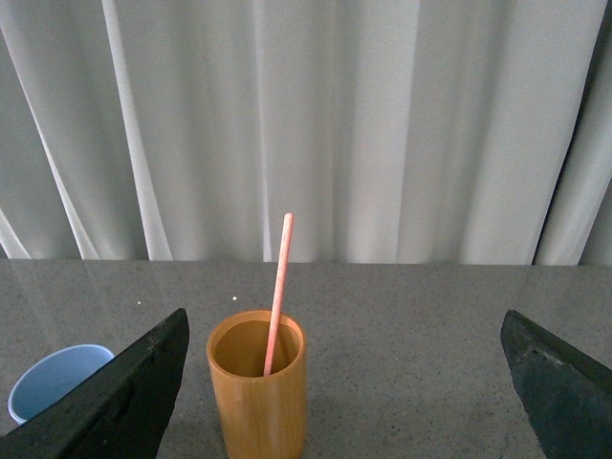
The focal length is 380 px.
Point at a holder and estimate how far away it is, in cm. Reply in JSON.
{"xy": [259, 392], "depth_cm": 28.8}
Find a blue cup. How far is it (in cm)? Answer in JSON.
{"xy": [54, 379], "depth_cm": 33.9}
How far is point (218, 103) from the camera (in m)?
0.56
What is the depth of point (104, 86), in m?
0.55
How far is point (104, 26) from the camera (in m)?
0.51
